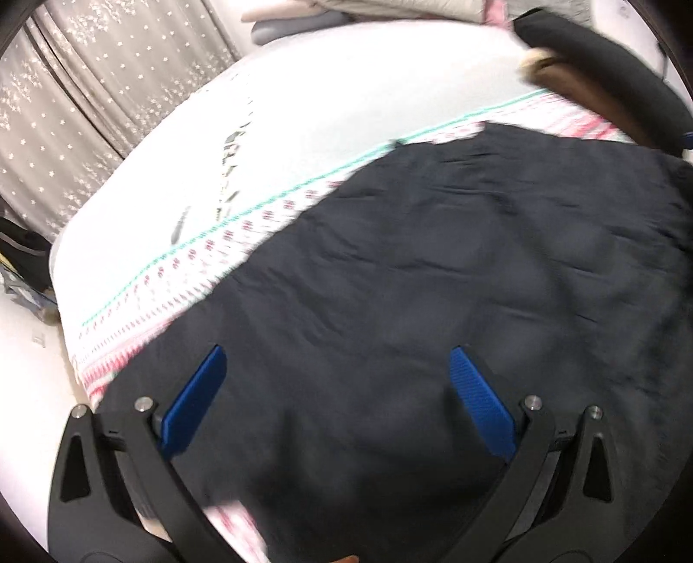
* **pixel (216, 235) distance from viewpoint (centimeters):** 30.7
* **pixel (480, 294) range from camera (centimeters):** 18.0
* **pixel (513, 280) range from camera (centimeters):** 17.7
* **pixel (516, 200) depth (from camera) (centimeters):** 20.7
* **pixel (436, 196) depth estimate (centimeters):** 22.9
